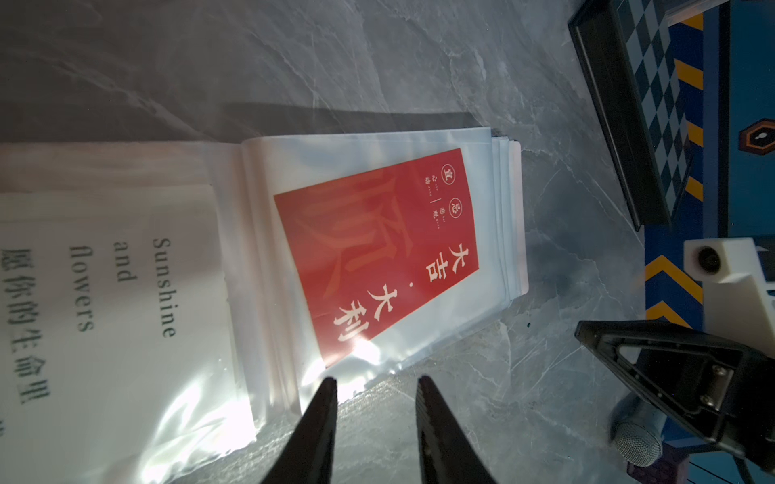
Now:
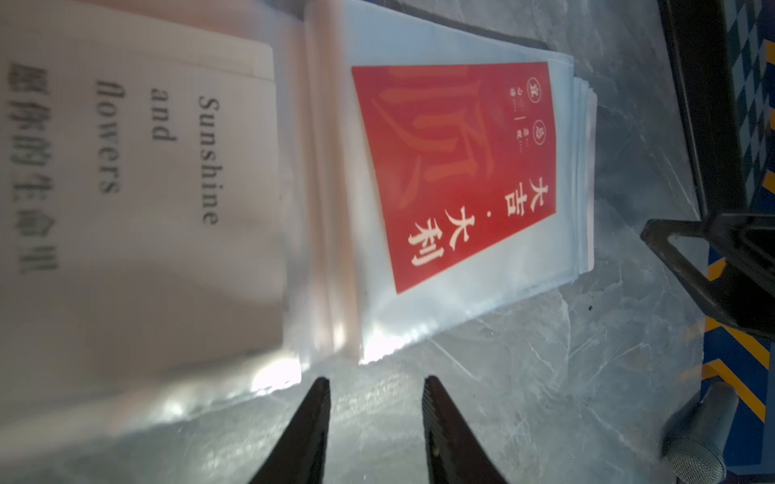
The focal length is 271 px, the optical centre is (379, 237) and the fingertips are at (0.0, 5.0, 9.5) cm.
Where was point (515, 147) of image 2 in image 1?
[432, 225]
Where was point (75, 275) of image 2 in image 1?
[64, 397]
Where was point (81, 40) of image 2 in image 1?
[55, 219]
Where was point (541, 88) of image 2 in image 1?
[455, 170]
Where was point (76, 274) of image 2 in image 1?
[65, 397]
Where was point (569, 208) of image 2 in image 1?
[496, 252]
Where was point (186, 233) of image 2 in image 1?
[150, 347]
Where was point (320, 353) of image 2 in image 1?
[274, 408]
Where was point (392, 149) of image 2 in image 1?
[313, 253]
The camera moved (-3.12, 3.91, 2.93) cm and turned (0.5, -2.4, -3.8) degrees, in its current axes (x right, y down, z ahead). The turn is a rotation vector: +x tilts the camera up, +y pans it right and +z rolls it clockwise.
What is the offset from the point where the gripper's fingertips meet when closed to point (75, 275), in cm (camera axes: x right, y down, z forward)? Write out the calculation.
Same point in image 1: (64, 397)
Lens distortion: small, but non-square pixels can throw off triangulation
Estimated depth ≈ 7.7 cm
Right of the camera = (x − centre x) × depth / focal length = (75 − 379) × 7.7 / 271 = -8.6 cm
Down from the camera = (y − centre y) × depth / focal length = (275 − 237) × 7.7 / 271 = 1.1 cm
From the fingertips = (right, down, depth) − fingertips = (-8.6, 1.1, 7.7) − (0.0, 5.0, 9.5) = (-8.6, -3.9, -1.8) cm
Between the fingers? no
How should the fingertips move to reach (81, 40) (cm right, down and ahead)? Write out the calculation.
Same point in image 1: (55, 219)
Lens distortion: small
Without the rotation = (55, 219) rotated by (-0.5, 2.4, 3.8) degrees = (83, 202)
Shift in y = 202 − 40 = 162 px
Pixels from centre = 202 − 237 = -35 px
Depth = (focal length × move down − pixels from centre × move ahead) / shift = (271 × 3.91 − (-35) × 2.93) / 162 = (1059.61 − (-102.55)) / 162 = 1162.16 / 162 = 7.2 cm
Right of the camera ≈ -7.9 cm
Down from the camera ≈ -4.9 cm
From the fingertips = (right, down, depth) − fingertips = (-7.9, -4.9, 7.2) − (0.0, 5.0, 9.5) = (-7.9, -9.9, -2.3) cm
Between the fingers? no
